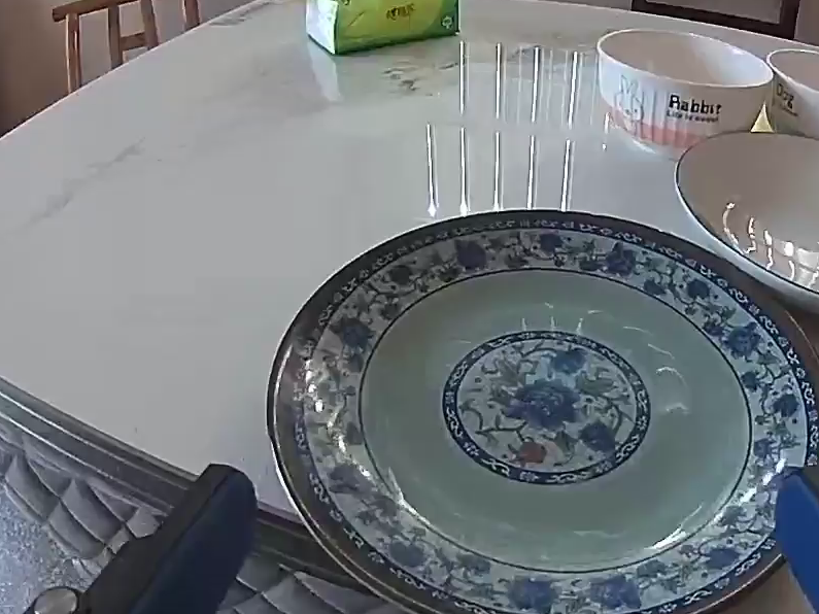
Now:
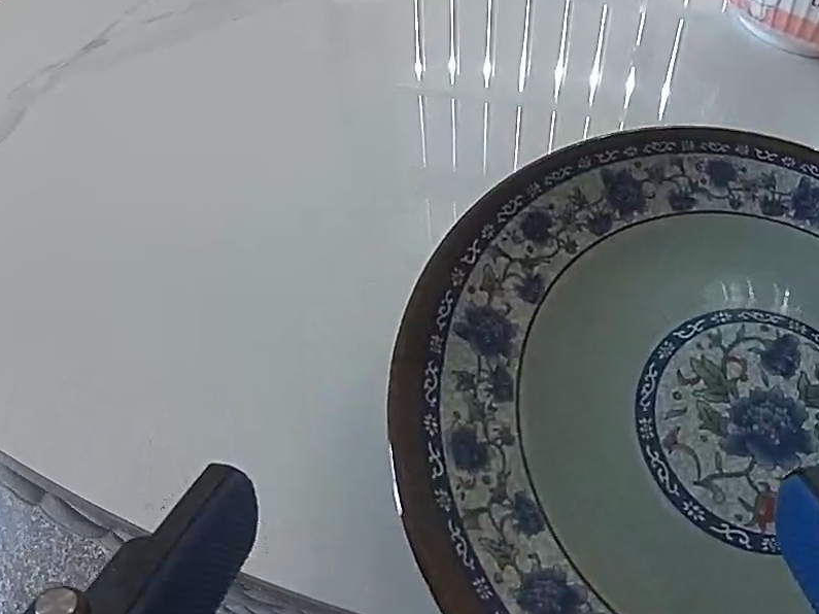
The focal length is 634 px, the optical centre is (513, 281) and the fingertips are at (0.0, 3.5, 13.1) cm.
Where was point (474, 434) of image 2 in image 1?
[329, 387]
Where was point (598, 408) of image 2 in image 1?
[419, 384]
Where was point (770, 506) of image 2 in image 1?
[533, 453]
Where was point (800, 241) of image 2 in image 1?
[609, 287]
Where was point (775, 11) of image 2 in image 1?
[641, 125]
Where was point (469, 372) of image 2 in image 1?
[334, 352]
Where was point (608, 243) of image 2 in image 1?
[453, 287]
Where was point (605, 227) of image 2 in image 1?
[452, 277]
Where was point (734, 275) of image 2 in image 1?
[544, 309]
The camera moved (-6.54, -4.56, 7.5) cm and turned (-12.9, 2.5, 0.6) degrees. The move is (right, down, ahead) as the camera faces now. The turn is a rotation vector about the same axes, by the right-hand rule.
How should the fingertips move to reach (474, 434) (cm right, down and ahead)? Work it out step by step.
Same point in image 1: (329, 387)
Lens distortion: small
Corrected for the turn = (329, 387) rotated by (12.9, -2.5, -0.6) degrees = (301, 246)
Shift in y = 246 - 434 = -188 px
Pixels from centre = 246 - 281 = -35 px
Depth = (focal length * move down - pixels from centre * move ahead) / shift = (634 * (-4.56) - (-35) * 7.5) / (-188) = (-2891.04 - (-262.5)) / (-188) = -2628.54 / (-188) = 14.0 cm
Right of the camera = (x - centre x) * depth / focal length = (474 - 513) * 14.0 / 634 = -0.9 cm
Down from the camera = (y - centre y) * depth / focal length = (434 - 281) * 14.0 / 634 = 3.4 cm
Offset = (right, down, depth) - fingertips = (-0.9, 3.4, 14.0) - (0.0, 3.5, 13.1) = (-0.9, -0.1, 0.9) cm
Between the fingers? maybe
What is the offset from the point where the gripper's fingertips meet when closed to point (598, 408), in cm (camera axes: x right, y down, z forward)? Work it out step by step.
Same point in image 1: (419, 384)
Lens distortion: small
Corrected for the turn = (419, 384) rotated by (12.9, -2.5, -0.6) degrees = (392, 242)
Shift in x = 392 - 598 = -206 px
Pixels from centre = 392 - 513 = -121 px
Depth = (focal length * move right - pixels from centre * move ahead) / shift = (634 * (-6.54) - (-121) * 7.5) / (-206) = (-4146.36 - (-907.5)) / (-206) = -3238.86 / (-206) = 15.7 cm
Right of the camera = (x - centre x) * depth / focal length = (598 - 513) * 15.7 / 634 = 2.1 cm
Down from the camera = (y - centre y) * depth / focal length = (408 - 281) * 15.7 / 634 = 3.1 cm
Offset = (right, down, depth) - fingertips = (2.1, 3.1, 15.7) - (0.0, 3.5, 13.1) = (2.1, -0.4, 2.6) cm
Between the fingers? no
